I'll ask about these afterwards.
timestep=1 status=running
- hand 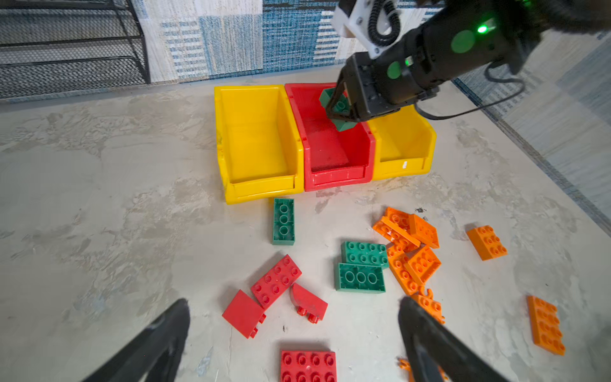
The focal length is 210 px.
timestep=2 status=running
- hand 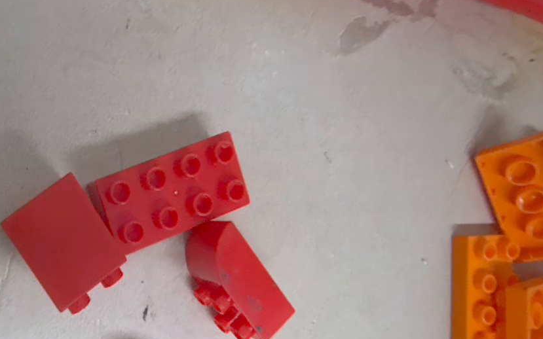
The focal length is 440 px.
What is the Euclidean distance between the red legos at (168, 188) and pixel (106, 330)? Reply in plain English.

Estimated: 2.6 inches.

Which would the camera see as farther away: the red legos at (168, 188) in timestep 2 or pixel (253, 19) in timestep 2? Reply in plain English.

Pixel (253, 19) in timestep 2 is more distant.

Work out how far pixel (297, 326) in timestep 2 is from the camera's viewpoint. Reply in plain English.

Roughly 9.2 inches from the viewpoint.

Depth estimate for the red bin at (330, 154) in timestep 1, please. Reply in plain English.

The depth is 16.3 inches.

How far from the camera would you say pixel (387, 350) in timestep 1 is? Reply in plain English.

The depth is 10.8 inches.

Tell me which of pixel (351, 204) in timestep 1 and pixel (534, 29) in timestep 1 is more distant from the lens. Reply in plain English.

My answer is pixel (351, 204) in timestep 1.

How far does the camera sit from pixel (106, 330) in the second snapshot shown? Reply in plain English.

Close to 7.1 inches.

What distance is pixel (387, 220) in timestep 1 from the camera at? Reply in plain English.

About 13.1 inches.

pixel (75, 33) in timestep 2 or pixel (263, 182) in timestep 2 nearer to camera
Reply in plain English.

Pixel (75, 33) in timestep 2 is the nearer one.

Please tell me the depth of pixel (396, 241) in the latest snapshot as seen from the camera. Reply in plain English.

10.6 inches, roughly.

